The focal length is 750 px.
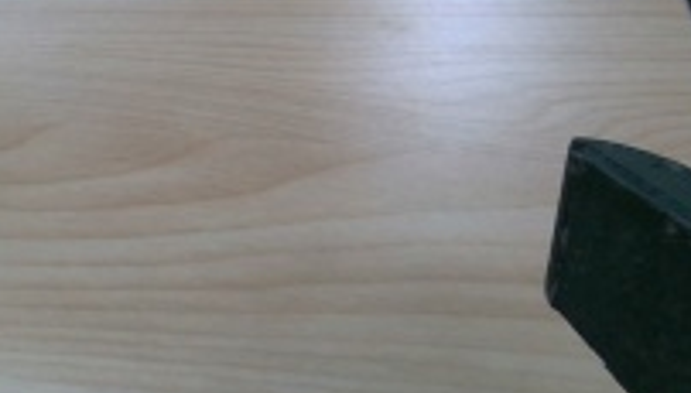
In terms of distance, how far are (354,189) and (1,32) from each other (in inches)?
5.88

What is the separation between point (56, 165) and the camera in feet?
0.691

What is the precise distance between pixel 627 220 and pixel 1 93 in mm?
206

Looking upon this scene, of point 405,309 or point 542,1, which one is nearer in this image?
point 405,309

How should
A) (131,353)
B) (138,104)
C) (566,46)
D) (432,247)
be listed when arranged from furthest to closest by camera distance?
1. (566,46)
2. (138,104)
3. (432,247)
4. (131,353)

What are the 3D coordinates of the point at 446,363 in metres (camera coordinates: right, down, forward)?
(0.021, 0.037, 0.175)

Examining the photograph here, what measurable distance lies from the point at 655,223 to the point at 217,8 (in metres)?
0.210

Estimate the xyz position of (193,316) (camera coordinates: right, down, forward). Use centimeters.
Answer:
(-3.7, 2.9, 17.9)

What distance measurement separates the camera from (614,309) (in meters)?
0.095

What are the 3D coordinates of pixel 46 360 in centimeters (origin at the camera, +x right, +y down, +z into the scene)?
(-7.0, 3.9, 16.8)

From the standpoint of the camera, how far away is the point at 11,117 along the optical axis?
0.225 meters

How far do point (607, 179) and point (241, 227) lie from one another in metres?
0.120

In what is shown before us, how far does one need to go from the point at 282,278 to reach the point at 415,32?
111 millimetres

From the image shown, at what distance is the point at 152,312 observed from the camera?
179 millimetres

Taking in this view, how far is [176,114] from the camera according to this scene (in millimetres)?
227

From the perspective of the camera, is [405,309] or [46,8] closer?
[405,309]

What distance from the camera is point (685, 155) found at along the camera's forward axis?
0.727 feet

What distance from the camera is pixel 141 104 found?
9.07 inches

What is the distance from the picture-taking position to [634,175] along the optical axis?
9.2 cm

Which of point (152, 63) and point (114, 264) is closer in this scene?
point (114, 264)

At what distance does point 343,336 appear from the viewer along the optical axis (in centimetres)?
17.8

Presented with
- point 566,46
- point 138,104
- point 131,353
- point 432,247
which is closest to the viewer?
point 131,353

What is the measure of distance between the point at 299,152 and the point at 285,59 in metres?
0.044
